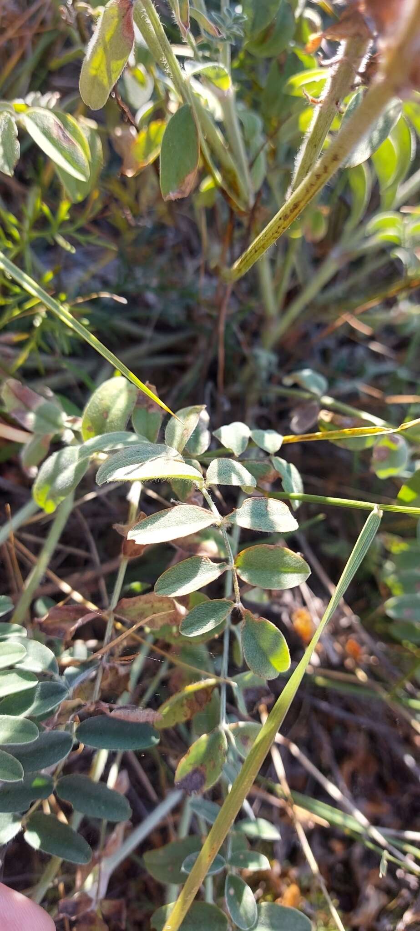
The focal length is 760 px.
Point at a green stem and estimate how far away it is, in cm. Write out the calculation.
Pixel: (331, 104)
Opposite edges: (293, 190), (358, 35)
Apparent size = sqrt((358 - 293)^2 + (190 - 35)^2) = 168 px
True size: about 3.4 cm
Depth = focal length * true size / apparent size = 760 * 3.4 / 168 = 15.4 cm
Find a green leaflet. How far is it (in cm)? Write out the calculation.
Pixel: (179, 154)
Opposite edges: (174, 199), (185, 103)
Apparent size = sqrt((185 - 174)^2 + (199 - 103)^2) = 97 px
True size: about 2.4 cm
Depth = focal length * true size / apparent size = 760 * 2.4 / 97 = 18.8 cm
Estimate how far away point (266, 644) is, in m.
0.173
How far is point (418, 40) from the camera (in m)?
0.109
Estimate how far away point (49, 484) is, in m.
0.196
